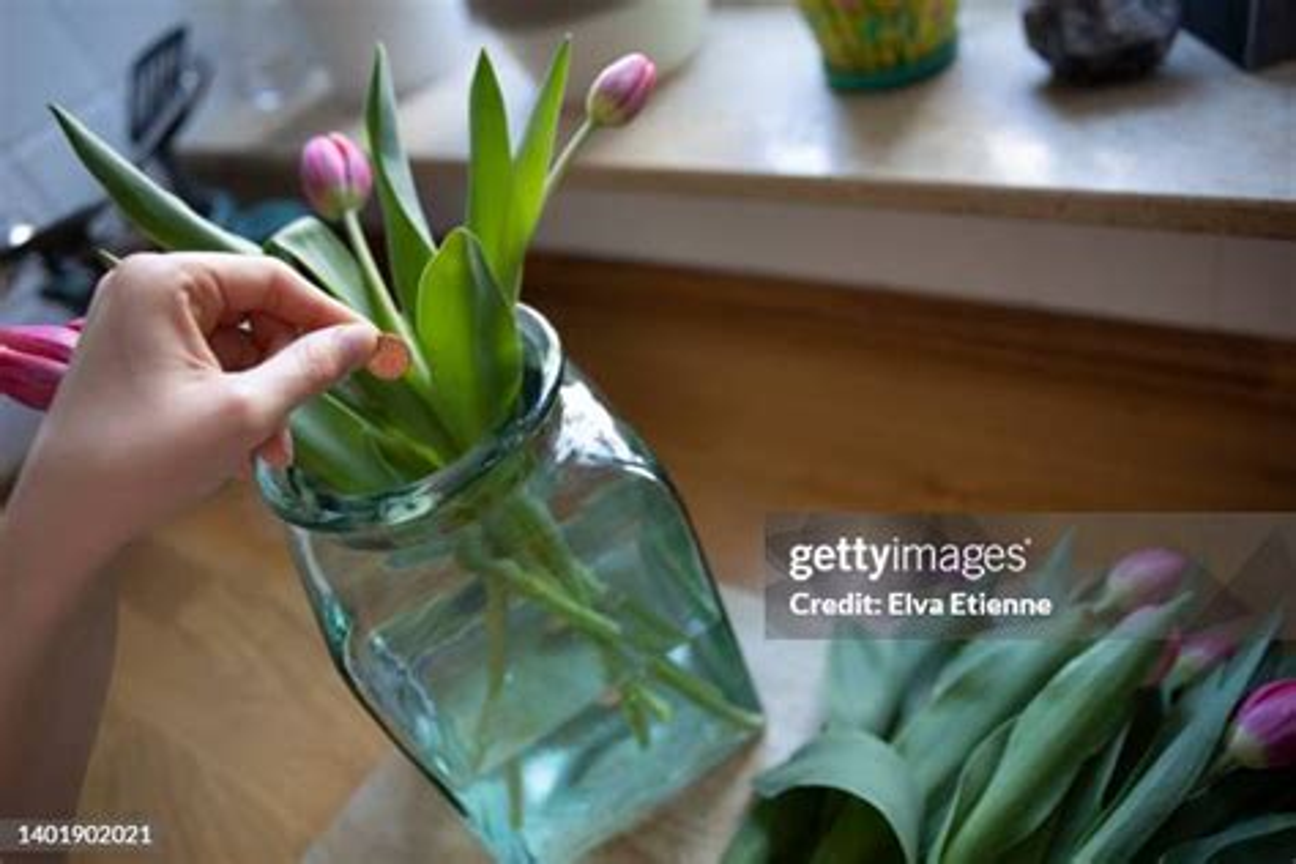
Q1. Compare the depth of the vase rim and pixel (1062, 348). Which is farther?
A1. pixel (1062, 348)

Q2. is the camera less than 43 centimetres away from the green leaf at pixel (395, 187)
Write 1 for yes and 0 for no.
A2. 0

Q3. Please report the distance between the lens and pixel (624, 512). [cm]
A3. 80.7 centimetres

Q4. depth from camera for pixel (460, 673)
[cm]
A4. 79.0 centimetres

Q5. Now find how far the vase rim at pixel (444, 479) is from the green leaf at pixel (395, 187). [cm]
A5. 13.8 centimetres

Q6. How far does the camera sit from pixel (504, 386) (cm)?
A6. 74.4 centimetres

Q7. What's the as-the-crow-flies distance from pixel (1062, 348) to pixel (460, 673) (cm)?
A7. 39.5 centimetres

